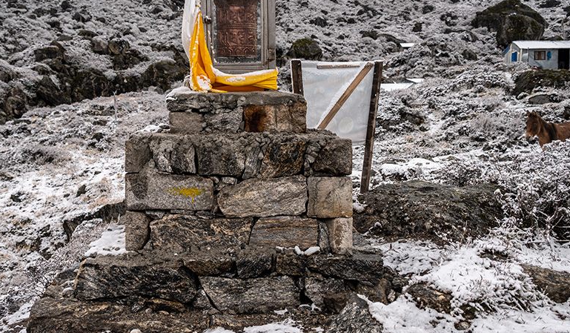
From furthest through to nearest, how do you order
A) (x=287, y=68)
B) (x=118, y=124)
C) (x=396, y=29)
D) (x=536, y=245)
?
(x=396, y=29) → (x=287, y=68) → (x=118, y=124) → (x=536, y=245)

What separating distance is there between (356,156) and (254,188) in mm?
6577

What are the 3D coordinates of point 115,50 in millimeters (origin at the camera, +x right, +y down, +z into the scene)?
(-9351, -6359, 22584)

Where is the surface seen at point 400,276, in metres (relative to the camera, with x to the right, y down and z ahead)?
(1.15, 1.10, 4.65)

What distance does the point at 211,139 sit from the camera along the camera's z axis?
4.37 meters

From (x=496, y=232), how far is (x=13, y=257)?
7571 mm

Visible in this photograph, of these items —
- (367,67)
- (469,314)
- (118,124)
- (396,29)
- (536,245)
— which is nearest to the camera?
(469,314)

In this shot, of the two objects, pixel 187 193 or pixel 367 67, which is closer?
pixel 187 193

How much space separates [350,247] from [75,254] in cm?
426

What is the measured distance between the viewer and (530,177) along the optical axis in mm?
5828

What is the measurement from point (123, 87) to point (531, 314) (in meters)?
19.9

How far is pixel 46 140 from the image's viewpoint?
13259mm

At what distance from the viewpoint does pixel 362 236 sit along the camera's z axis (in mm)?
5711

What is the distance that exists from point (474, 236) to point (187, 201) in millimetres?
3352

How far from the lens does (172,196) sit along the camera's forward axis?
4.34m

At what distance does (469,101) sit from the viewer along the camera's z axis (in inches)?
612

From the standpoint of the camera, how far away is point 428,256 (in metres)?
4.97

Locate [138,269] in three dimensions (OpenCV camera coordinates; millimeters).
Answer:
(-1412, 979, 4098)

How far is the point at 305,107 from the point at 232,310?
2.21m

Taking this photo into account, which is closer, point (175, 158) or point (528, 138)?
point (175, 158)

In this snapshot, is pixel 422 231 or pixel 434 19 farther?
pixel 434 19

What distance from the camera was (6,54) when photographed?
19870mm

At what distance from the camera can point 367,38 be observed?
31.0 meters
